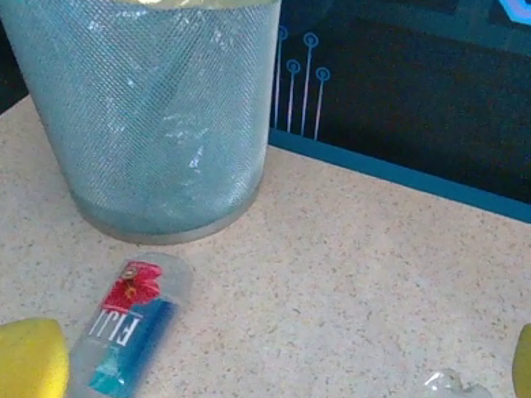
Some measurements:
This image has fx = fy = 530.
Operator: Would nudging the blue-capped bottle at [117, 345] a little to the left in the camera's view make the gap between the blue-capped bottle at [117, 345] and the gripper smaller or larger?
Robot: larger
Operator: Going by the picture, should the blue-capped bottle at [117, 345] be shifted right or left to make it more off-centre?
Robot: left
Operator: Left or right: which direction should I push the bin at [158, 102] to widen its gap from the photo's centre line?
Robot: left
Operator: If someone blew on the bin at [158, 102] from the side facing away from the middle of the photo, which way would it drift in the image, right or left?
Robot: right
